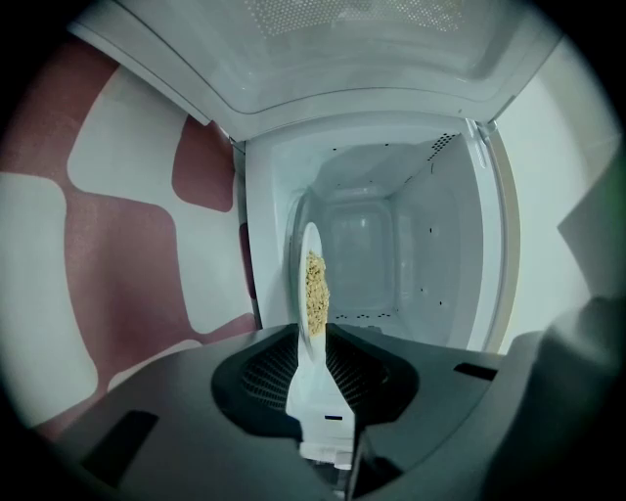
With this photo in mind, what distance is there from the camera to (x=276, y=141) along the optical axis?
110mm

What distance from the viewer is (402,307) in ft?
0.957

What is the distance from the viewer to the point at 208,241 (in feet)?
0.294

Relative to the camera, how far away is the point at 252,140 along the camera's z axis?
0.110 meters

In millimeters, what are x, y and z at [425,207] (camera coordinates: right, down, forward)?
(172, -64, 188)

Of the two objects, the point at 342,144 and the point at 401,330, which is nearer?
the point at 342,144

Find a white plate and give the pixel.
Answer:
(315, 377)

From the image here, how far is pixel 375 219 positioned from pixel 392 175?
128 millimetres

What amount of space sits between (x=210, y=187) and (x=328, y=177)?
0.188m

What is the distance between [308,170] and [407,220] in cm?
21.1

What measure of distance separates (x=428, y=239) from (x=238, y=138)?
0.906 feet

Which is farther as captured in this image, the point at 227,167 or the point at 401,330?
the point at 401,330

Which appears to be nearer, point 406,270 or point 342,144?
point 342,144

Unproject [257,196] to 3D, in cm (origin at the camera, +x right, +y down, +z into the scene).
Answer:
(-4.8, -4.7, 12.0)

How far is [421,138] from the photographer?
10.1 centimetres

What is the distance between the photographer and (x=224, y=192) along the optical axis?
10.7 centimetres

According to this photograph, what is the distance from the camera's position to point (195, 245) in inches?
3.09

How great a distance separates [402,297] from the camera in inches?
11.59
